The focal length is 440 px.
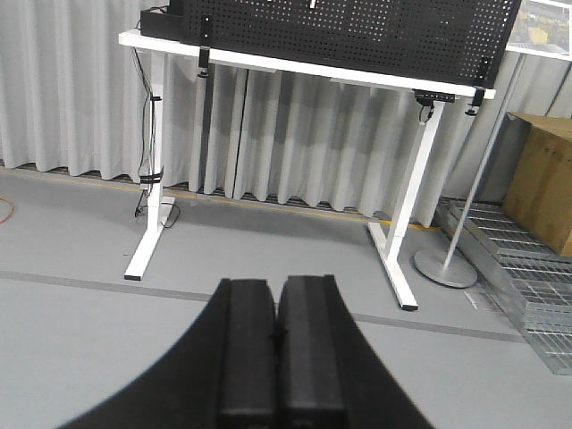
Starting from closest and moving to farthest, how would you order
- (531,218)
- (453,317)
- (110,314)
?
1. (110,314)
2. (453,317)
3. (531,218)

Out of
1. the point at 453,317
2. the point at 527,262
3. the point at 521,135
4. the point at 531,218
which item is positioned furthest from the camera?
the point at 521,135

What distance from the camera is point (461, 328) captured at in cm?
165.8

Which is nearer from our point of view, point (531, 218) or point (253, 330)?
point (253, 330)

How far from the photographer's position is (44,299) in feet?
4.759

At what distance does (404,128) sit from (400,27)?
0.945m

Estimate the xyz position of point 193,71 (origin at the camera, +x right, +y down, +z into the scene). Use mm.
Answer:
(-390, -588, 2088)

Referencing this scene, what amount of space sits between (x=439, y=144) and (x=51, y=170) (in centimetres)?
197.6

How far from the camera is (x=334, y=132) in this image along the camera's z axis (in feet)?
7.292

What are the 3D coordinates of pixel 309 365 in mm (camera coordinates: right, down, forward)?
(7, 33, 87)

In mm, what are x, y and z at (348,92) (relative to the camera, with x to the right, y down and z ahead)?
(346, -501, 2129)

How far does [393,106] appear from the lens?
6.972 feet

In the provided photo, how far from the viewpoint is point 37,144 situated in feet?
7.171

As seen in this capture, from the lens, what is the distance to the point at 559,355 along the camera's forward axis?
1.565 metres

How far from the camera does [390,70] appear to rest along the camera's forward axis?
4.568 feet

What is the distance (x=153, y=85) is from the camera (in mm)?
1605

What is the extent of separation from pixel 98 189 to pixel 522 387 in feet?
6.448

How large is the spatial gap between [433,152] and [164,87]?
137.5cm

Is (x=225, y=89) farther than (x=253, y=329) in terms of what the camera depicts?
Yes

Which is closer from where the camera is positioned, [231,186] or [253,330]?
[253,330]

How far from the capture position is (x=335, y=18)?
4.341 feet

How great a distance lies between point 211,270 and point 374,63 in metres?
0.972

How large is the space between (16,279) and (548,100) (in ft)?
8.261
